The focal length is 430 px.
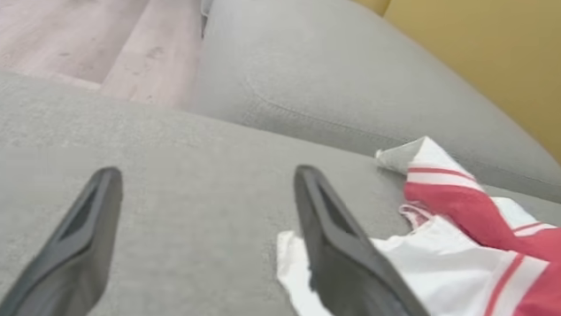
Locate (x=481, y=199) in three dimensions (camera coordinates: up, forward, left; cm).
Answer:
(-2.7, 31.3, -13.2)

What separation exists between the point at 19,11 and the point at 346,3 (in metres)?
1.110

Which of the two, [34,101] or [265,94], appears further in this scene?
[265,94]

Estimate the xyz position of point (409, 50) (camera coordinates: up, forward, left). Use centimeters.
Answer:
(24.9, 105.2, -29.2)

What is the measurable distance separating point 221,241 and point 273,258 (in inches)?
1.19

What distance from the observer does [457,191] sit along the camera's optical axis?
0.317m

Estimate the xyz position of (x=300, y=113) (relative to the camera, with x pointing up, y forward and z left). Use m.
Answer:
(0.059, 0.589, -0.025)

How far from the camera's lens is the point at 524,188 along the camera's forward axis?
0.690 m

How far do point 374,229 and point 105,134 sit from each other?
197 millimetres

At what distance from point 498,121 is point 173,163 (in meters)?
0.669

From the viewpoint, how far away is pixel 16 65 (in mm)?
1056

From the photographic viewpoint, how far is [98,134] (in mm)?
292

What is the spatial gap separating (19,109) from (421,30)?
1.278 m

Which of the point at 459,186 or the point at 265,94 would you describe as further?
the point at 265,94

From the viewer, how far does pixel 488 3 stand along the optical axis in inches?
44.21

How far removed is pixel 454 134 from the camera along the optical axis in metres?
0.669

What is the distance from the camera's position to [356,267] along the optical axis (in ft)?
0.265

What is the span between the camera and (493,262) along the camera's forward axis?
0.260 metres

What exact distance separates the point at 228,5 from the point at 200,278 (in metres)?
0.971

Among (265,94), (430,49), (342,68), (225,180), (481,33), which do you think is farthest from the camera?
(430,49)

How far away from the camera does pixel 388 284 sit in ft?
0.252

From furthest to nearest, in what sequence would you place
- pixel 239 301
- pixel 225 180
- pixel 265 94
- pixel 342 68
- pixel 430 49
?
pixel 430 49 > pixel 342 68 > pixel 265 94 > pixel 225 180 > pixel 239 301

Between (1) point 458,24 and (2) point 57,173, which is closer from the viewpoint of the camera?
(2) point 57,173
